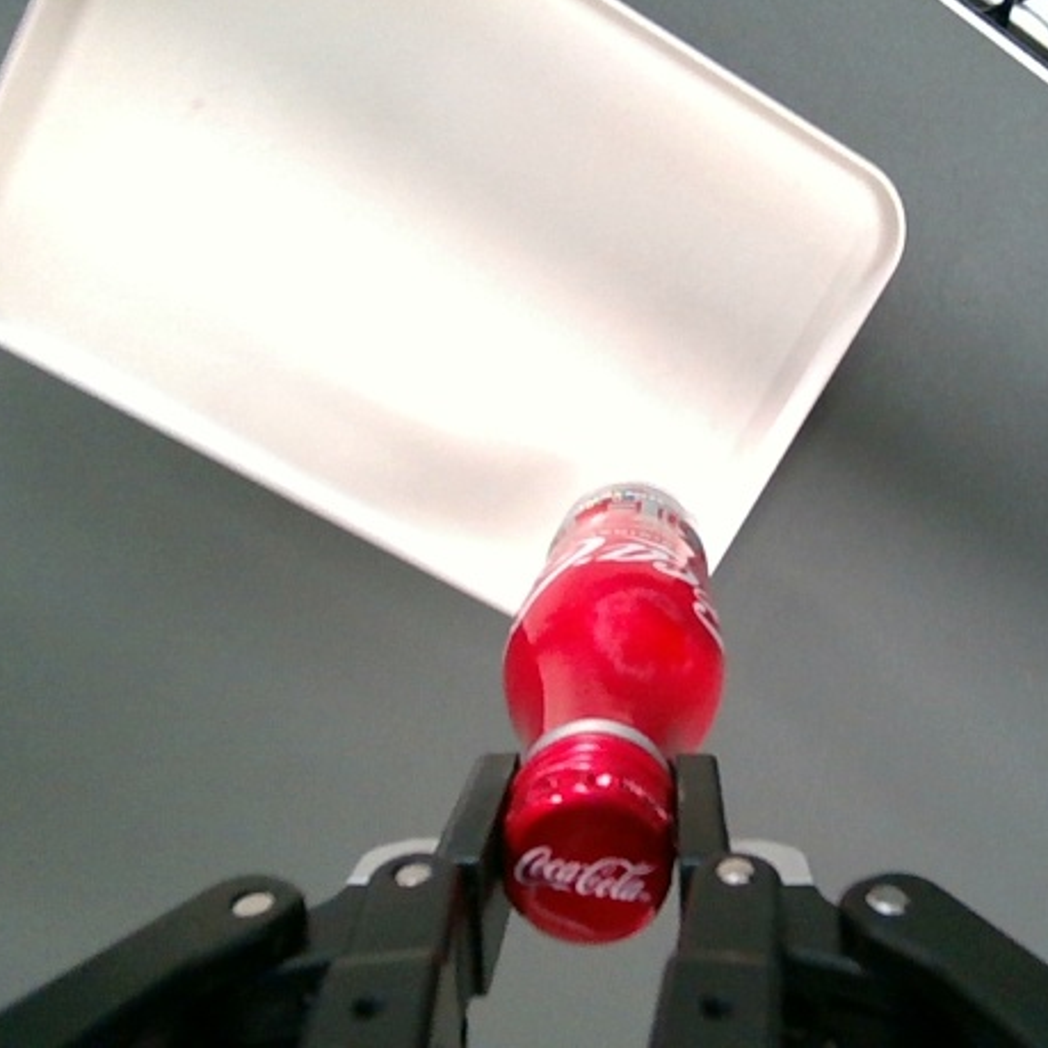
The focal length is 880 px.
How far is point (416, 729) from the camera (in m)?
0.432
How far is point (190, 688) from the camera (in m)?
0.421
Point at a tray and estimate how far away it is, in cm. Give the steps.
Pixel: (311, 247)
Edges: (24, 20), (797, 429)
Size in pixels = √((797 - 24)² + (429 - 20)²) = 875 px
Real size ≈ 37.1 cm
Distance from the camera = focal length · real size / size in pixels = 880 · 37.1 / 875 = 37.3 cm
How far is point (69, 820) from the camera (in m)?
0.428
